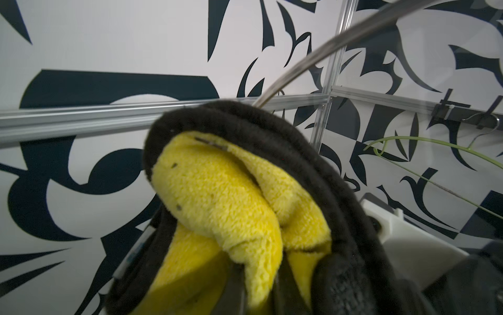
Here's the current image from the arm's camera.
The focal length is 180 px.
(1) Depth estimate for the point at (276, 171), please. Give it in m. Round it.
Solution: 0.07 m, roughly.
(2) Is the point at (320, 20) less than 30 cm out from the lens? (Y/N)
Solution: N.
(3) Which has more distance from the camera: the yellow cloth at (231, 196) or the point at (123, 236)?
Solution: The point at (123, 236) is farther.
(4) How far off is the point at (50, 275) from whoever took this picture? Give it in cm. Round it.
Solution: 30 cm, roughly.
